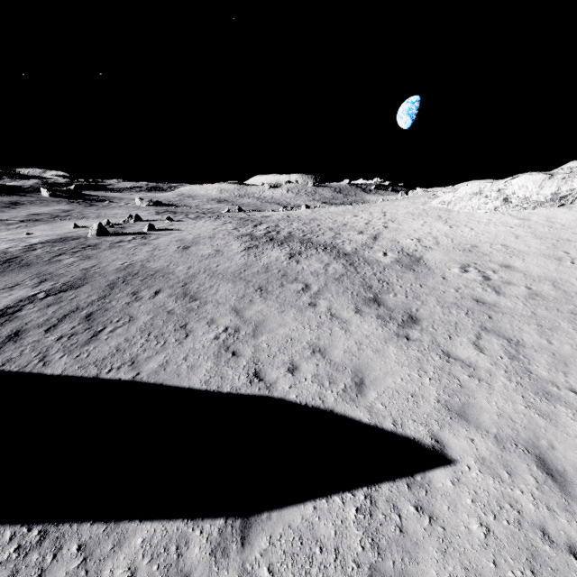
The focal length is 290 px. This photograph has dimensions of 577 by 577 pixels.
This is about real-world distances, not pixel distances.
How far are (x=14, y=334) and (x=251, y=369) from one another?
350 inches

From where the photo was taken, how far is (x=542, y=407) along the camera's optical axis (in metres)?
6.92

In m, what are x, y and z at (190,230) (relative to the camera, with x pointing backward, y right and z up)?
(-27.94, -9.47, 5.63)

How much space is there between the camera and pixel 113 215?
1998 inches

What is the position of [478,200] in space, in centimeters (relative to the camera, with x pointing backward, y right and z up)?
(-2352, 1547, 716)

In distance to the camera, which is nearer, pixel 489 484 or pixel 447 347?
pixel 489 484

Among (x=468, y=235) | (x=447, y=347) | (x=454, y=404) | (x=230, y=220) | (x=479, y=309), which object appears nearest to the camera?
(x=454, y=404)

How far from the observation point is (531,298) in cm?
1116

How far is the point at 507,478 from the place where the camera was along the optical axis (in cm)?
556

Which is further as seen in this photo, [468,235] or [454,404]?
[468,235]

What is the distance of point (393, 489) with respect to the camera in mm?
5527

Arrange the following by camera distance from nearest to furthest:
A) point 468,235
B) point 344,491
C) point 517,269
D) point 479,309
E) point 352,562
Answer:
1. point 352,562
2. point 344,491
3. point 479,309
4. point 517,269
5. point 468,235

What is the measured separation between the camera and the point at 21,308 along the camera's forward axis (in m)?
12.0

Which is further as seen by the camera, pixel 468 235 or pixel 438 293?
pixel 468 235

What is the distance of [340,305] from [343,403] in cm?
517

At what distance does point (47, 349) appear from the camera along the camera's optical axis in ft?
31.7

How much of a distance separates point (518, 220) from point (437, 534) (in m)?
21.8

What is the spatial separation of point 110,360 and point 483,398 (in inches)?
425

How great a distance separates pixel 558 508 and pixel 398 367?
409cm

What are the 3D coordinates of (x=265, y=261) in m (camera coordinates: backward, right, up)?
(-17.55, -1.40, 1.67)

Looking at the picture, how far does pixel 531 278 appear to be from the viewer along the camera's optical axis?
1260cm

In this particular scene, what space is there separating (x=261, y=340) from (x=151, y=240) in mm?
17144

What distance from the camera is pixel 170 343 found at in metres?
9.93
